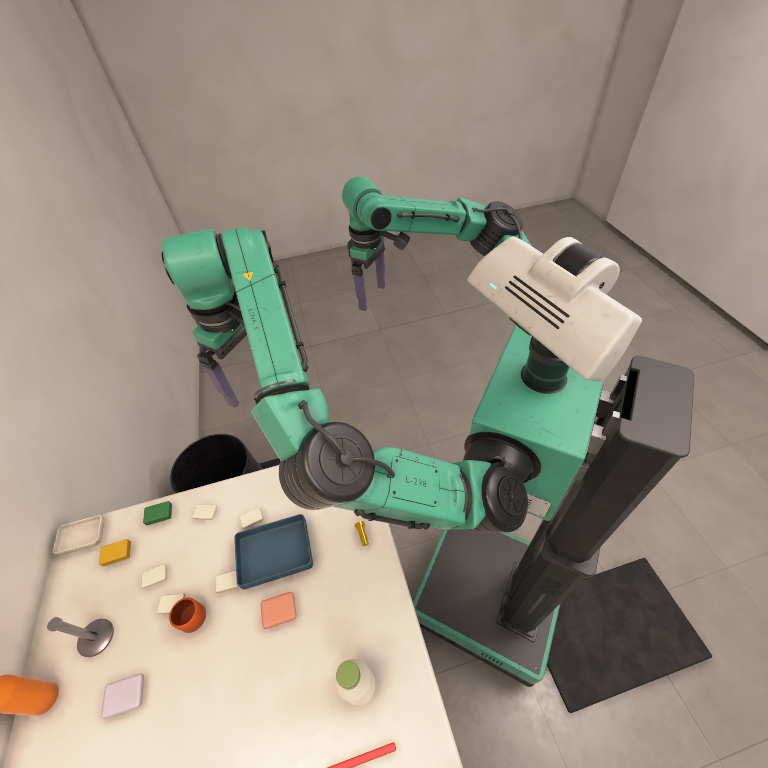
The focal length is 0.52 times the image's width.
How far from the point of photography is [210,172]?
106.08 inches

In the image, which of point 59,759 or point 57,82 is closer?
point 59,759

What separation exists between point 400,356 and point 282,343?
2.034 m

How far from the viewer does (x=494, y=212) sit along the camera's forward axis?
2.818ft

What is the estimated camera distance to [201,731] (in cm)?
74.8

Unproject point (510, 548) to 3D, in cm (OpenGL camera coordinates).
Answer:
(45.3, -58.9, -149.9)

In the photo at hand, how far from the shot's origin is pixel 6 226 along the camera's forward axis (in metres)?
1.114

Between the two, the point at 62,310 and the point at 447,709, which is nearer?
the point at 62,310

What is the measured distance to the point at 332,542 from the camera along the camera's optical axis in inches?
37.56

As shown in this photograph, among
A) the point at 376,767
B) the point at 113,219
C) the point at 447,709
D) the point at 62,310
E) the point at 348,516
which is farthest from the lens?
the point at 113,219

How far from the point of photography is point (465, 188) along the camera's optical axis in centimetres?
326.8

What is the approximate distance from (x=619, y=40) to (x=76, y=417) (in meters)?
3.771

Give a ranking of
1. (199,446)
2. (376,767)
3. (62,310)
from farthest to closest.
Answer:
(199,446), (62,310), (376,767)

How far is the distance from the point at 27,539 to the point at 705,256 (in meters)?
3.348

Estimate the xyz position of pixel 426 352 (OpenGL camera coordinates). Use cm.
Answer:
(25.4, 18.8, -250.4)

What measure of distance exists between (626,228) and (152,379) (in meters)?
3.235

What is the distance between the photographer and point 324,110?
2621 millimetres

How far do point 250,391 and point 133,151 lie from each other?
1500mm

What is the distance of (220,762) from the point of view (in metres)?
0.719

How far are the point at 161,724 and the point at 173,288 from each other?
2208 mm

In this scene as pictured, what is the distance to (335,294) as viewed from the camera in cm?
292.9

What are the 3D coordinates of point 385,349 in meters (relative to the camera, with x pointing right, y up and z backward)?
(0.009, 0.210, -2.542)
